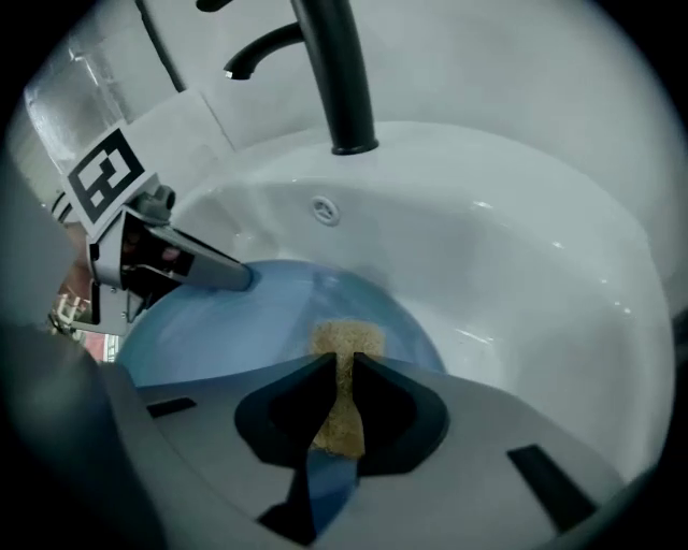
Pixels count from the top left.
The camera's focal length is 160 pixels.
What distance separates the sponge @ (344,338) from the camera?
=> ~4.8 inches
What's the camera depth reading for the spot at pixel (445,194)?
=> ~3.2 inches
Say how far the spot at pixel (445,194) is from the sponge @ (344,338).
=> ~4.8 inches
